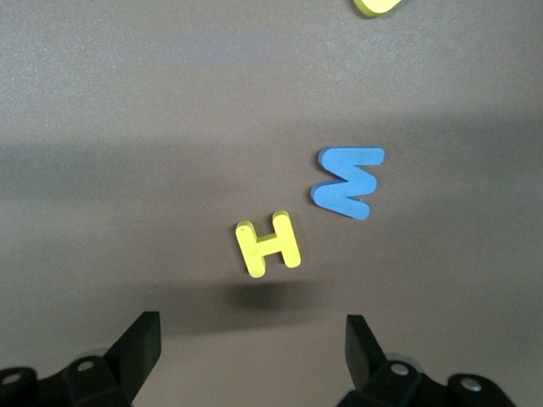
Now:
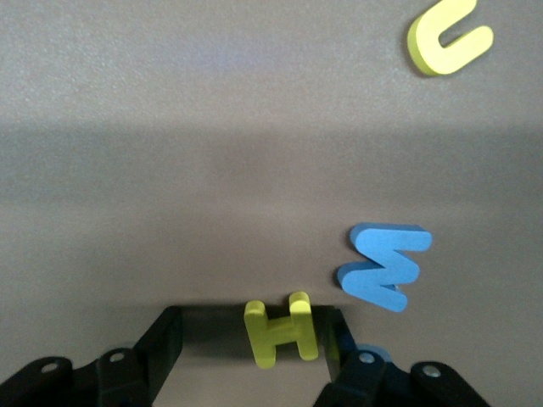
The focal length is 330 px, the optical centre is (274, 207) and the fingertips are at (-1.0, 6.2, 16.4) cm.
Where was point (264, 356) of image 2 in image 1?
[255, 265]
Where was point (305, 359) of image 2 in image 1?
[289, 266]
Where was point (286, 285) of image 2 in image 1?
[269, 205]
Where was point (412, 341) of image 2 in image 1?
[378, 247]
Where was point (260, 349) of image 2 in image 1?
[250, 260]
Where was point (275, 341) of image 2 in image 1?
[264, 252]
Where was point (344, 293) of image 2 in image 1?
[318, 209]
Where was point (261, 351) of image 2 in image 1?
[252, 261]
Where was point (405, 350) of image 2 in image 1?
[373, 256]
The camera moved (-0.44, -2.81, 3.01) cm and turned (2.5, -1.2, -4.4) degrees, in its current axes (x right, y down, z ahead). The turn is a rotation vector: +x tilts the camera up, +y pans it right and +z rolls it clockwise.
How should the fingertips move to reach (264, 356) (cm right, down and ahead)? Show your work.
In image 1: (255, 265)
Lens distortion: small
Corrected for the turn = (255, 265) rotated by (-2.5, 1.2, 4.4) degrees = (257, 278)
Shift in y = 278 − 356 = -78 px
Pixels from centre = 278 − 207 = 71 px
Depth = (focal length × move down − pixels from centre × move ahead) ÷ shift = (330 × (-2.81) − 71 × 3.01) ÷ (-78) = (-927.3 − 213.71) ÷ (-78) = -1141.01 ÷ (-78) = 14.6 cm
Right of the camera = (x − centre x) × depth ÷ focal length = (264 − 274) × 14.6 ÷ 330 = -0.4 cm
Down from the camera = (y − centre y) × depth ÷ focal length = (356 − 207) × 14.6 ÷ 330 = 6.6 cm
From the fingertips = (right, down, depth) − fingertips = (-0.4, 6.6, 14.6) − (-1.0, 6.2, 16.4) = (0.6, 0.4, -1.8) cm
Would closing now pinch that exact spot? yes
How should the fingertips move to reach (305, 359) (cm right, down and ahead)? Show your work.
In image 1: (289, 266)
Lens distortion: small
Corrected for the turn = (289, 266) rotated by (-2.5, 1.2, 4.4) degrees = (291, 282)
Shift in y = 282 − 359 = -77 px
Pixels from centre = 282 − 207 = 75 px
Depth = (focal length × move down − pixels from centre × move ahead) ÷ shift = (330 × (-2.81) − 75 × 3.01) ÷ (-77) = (-927.3 − 225.75) ÷ (-77) = -1153.05 ÷ (-77) = 15.0 cm
Right of the camera = (x − centre x) × depth ÷ focal length = (305 − 274) × 15.0 ÷ 330 = 1.4 cm
Down from the camera = (y − centre y) × depth ÷ focal length = (359 − 207) × 15.0 ÷ 330 = 6.9 cm
From the fingertips = (right, down, depth) − fingertips = (1.4, 6.9, 15.0) − (-1.0, 6.2, 16.4) = (2.4, 0.7, -1.4) cm
Would closing now pinch that exact spot? maybe
